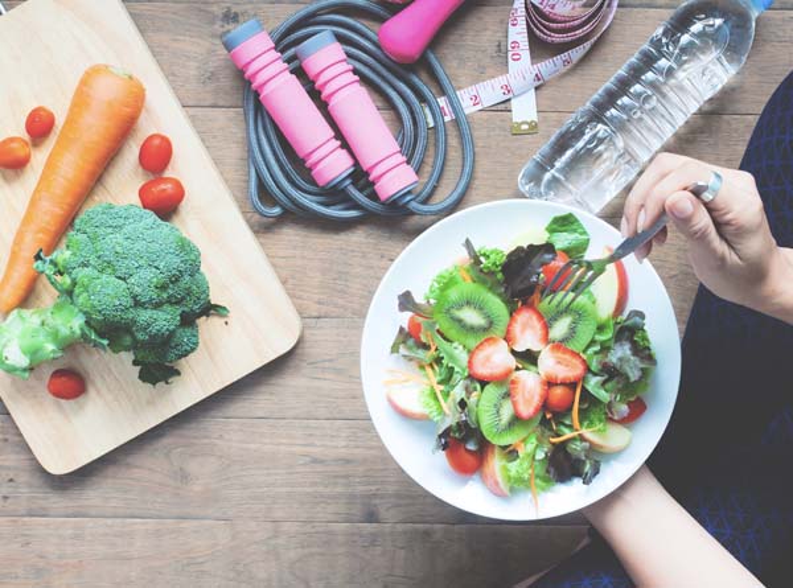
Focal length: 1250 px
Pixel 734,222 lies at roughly 83.9 centimetres from the camera.
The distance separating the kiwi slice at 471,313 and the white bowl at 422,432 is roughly 10.5 centimetres.
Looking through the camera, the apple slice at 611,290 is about 95.1 centimetres away.
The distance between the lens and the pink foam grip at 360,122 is 103.7 centimetres.
